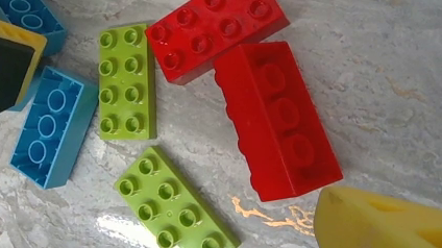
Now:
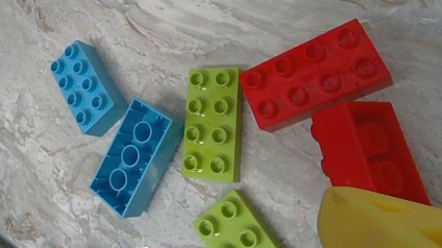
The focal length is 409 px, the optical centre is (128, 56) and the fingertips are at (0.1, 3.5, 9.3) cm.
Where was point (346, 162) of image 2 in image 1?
[246, 104]
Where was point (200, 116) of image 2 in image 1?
[113, 77]
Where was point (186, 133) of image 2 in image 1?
[100, 96]
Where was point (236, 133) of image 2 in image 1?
[148, 90]
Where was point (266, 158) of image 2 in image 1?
[180, 111]
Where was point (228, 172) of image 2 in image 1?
[144, 130]
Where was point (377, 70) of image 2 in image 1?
[272, 11]
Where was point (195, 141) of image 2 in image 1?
[109, 103]
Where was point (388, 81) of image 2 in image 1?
[284, 22]
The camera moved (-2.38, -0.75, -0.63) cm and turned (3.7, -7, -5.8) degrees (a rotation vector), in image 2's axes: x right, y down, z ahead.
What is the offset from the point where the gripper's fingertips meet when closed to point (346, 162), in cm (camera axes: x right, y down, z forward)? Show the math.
Same point in image 1: (246, 104)
Lens distortion: small
Without the rotation = (246, 104) rotated by (-3.7, 7, 5.8) degrees = (297, 149)
Parallax in x = 297 − 346 = -49 px
Pixels from centre = 297 − 128 = 169 px
Depth = (focal length × move right − pixels from centre × move ahead) ÷ parallax = (409 × (-2.38) − 169 × (-0.63)) ÷ (-49) = (-973.42 − (-106.47)) ÷ (-49) = -866.95 ÷ (-49) = 17.7 cm
Right of the camera = (x − centre x) × depth ÷ focal length = (346 − 128) × 17.7 ÷ 409 = 9.4 cm
Down from the camera = (y − centre y) × depth ÷ focal length = (162 − 56) × 17.7 ÷ 409 = 4.6 cm
From the fingertips = (right, down, depth) − fingertips = (9.4, 4.6, 17.7) − (0.1, 3.5, 9.3) = (9.3, 1.1, 8.4) cm
Between the fingers? no
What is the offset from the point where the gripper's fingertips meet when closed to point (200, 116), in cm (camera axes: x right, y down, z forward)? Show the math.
Same point in image 1: (113, 77)
Lens distortion: small
Without the rotation = (113, 77) rotated by (-3.7, 7, 5.8) degrees = (160, 105)
Parallax in x = 160 − 200 = -40 px
Pixels from centre = 160 − 128 = 32 px
Depth = (focal length × move right − pixels from centre × move ahead) ÷ parallax = (409 × (-2.38) − 32 × (-0.63)) ÷ (-40) = (-973.42 − (-20.16)) ÷ (-40) = -953.26 ÷ (-40) = 23.8 cm
Right of the camera = (x − centre x) × depth ÷ focal length = (200 − 128) × 23.8 ÷ 409 = 4.2 cm
Down from the camera = (y − centre y) × depth ÷ focal length = (116 − 56) × 23.8 ÷ 409 = 3.5 cm
From the fingertips = (right, down, depth) − fingertips = (4.2, 3.5, 23.8) − (0.1, 3.5, 9.3) = (4.1, 0.0, 14.5) cm
Between the fingers? no
